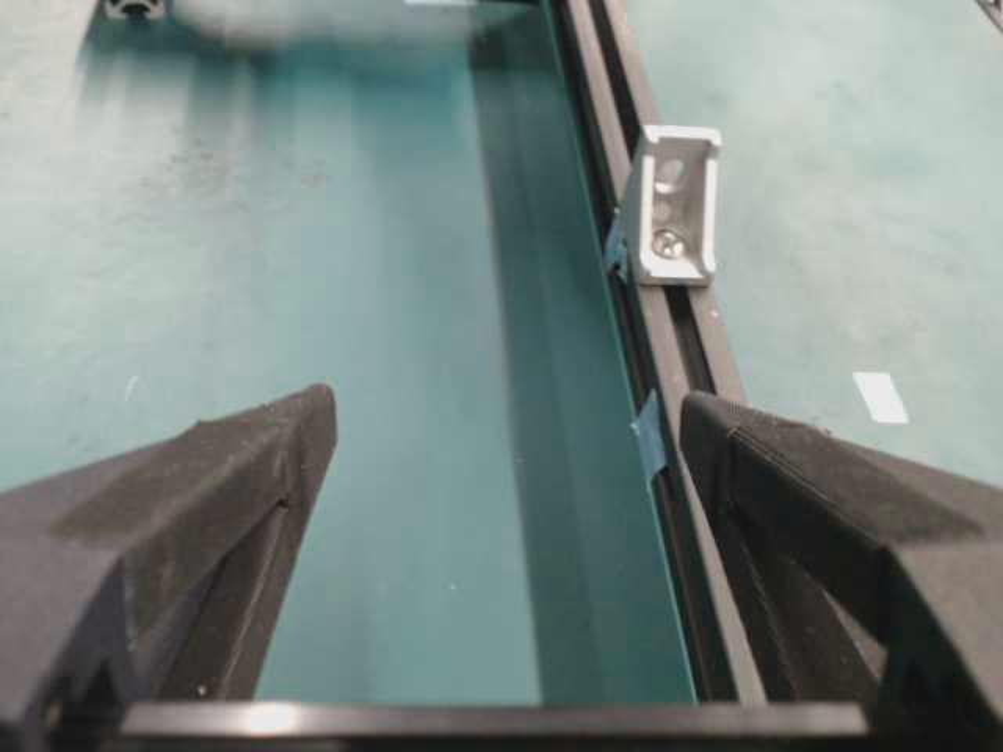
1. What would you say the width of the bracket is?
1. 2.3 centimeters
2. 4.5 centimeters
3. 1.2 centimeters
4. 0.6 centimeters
1
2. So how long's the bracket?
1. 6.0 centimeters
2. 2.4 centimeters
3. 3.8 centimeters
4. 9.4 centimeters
3
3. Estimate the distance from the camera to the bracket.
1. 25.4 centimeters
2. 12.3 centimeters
1
